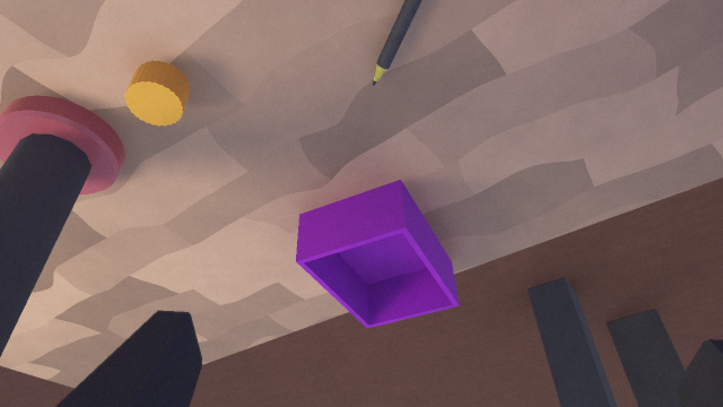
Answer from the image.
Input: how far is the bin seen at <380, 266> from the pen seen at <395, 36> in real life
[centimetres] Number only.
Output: 27.9
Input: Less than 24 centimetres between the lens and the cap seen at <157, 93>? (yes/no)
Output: no
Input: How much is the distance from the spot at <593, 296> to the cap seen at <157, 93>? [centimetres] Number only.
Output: 242.2
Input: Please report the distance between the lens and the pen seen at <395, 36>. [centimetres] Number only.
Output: 31.2
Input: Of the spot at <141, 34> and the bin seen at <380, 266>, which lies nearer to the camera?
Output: spot at <141, 34>
